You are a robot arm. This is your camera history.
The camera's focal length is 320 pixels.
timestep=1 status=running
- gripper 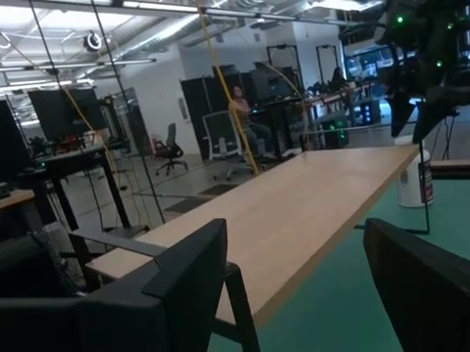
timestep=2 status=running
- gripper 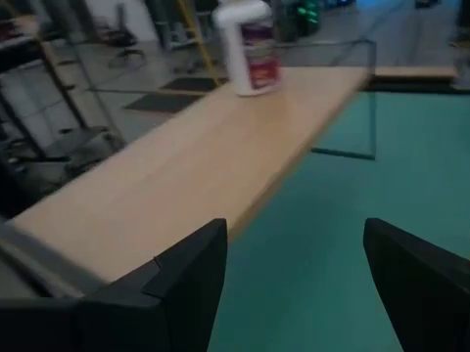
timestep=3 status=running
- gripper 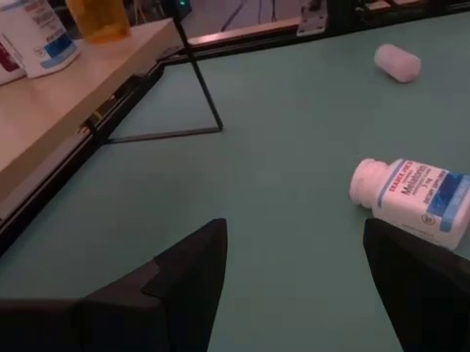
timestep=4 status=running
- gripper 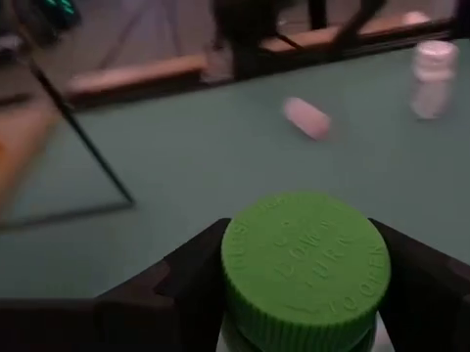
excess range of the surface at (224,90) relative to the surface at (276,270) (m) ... 0.47
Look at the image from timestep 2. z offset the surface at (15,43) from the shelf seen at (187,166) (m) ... 2.07
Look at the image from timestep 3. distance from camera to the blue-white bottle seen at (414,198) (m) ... 0.21
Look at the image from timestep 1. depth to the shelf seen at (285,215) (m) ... 0.30
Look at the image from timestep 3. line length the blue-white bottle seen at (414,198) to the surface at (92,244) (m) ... 0.30
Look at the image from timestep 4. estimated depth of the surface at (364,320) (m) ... 0.07
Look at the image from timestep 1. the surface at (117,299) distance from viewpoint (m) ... 0.06
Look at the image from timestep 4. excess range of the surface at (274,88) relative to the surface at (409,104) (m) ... 0.10
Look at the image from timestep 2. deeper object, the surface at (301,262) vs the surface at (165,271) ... surface at (301,262)
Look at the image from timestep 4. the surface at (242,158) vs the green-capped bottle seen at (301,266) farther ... surface at (242,158)
